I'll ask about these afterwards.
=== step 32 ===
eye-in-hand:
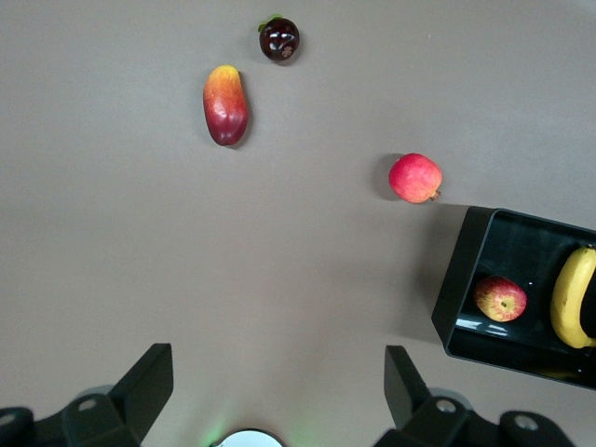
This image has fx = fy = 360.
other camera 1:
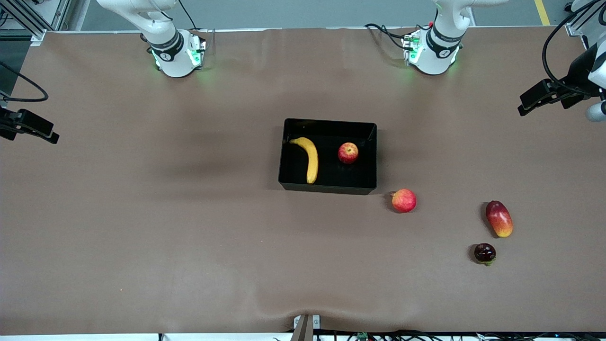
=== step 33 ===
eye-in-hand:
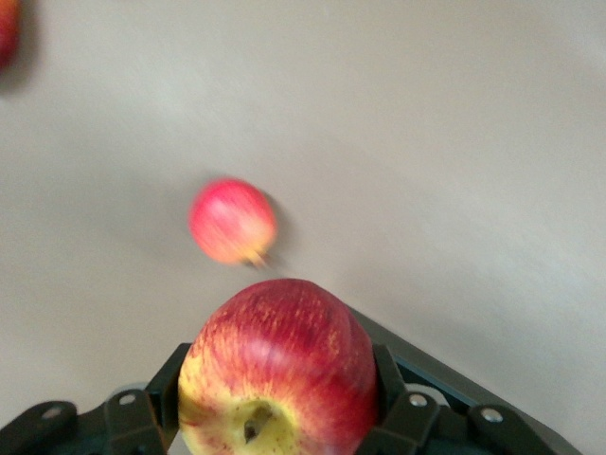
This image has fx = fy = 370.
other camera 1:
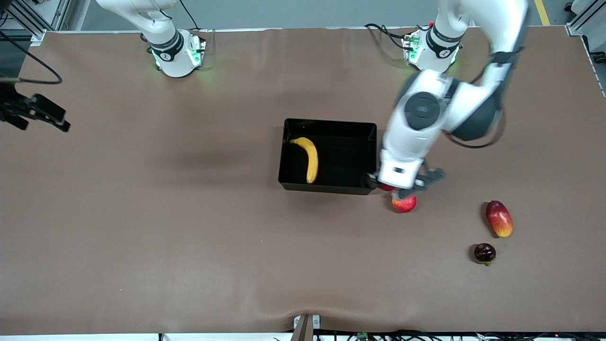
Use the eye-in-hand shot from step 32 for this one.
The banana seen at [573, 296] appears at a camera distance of 60 cm.
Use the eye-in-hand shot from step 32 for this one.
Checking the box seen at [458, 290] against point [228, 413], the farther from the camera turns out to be point [228, 413].
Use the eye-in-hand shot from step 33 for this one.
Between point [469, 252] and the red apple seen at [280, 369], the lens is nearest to the red apple seen at [280, 369].
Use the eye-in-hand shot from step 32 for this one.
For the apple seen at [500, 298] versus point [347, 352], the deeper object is point [347, 352].
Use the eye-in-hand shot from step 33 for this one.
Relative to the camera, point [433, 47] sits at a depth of 35 cm.
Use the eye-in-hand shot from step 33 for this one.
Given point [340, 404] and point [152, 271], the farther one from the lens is point [152, 271].
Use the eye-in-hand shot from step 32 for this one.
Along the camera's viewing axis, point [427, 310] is 66 cm out.
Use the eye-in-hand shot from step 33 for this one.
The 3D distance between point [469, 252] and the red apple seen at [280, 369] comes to 31 cm.
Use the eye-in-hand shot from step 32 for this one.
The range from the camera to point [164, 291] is 67 cm.
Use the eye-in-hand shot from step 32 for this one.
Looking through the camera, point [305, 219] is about 63 cm away.
